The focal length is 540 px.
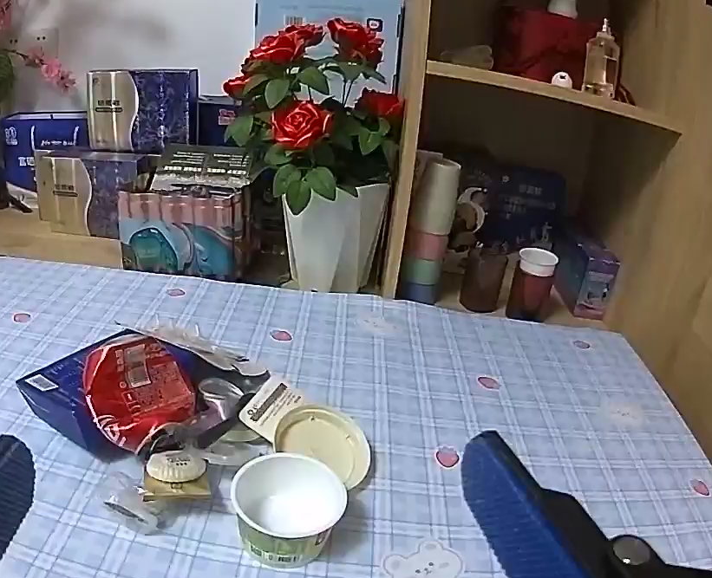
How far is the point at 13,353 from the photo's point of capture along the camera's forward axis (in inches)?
21.26

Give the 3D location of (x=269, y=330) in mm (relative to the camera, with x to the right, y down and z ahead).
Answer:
(-112, 54, 686)

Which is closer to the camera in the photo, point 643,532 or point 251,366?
point 643,532

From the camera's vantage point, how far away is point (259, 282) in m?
0.866

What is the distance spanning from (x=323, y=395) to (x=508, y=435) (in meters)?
0.211

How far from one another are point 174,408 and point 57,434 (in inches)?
5.37

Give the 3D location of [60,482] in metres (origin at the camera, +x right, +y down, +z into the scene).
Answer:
(-0.252, 0.172, 0.393)

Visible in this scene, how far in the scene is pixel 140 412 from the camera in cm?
42.0

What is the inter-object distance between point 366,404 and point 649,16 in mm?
786

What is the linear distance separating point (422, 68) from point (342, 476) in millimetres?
507

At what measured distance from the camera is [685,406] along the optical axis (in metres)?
0.756

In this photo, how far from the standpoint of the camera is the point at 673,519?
1.481ft

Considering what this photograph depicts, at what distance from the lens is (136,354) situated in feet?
1.441

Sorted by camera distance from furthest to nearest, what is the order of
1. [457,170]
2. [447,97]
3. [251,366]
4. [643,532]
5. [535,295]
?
1. [447,97]
2. [535,295]
3. [457,170]
4. [251,366]
5. [643,532]

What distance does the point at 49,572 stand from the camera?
0.310 m

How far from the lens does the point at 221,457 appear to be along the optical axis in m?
0.424

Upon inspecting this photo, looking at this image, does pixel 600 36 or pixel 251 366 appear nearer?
pixel 251 366

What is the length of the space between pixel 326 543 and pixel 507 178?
0.794 metres

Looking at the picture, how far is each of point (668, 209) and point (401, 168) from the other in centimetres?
43.1

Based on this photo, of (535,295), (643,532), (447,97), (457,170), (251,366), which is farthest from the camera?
(447,97)

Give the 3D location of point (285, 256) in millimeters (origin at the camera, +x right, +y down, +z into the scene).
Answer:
(-127, -58, 966)

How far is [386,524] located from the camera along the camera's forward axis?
42.4 cm

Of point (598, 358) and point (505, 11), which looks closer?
point (598, 358)
